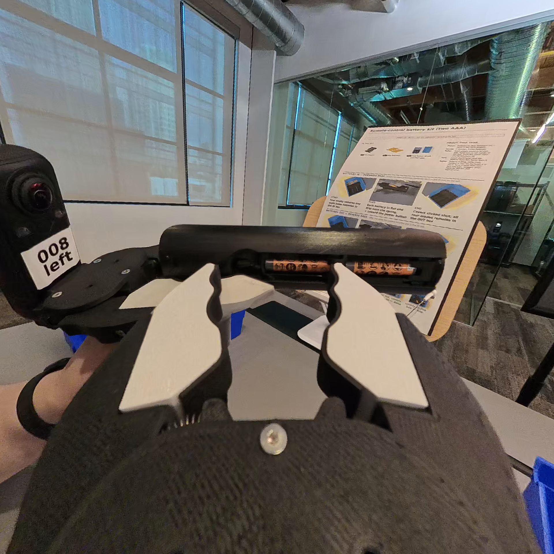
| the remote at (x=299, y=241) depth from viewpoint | 14 cm. |
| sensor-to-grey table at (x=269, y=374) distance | 46 cm. |
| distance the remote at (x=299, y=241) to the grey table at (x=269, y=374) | 38 cm. |
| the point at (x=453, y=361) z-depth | 175 cm. |
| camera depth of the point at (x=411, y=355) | 7 cm. |
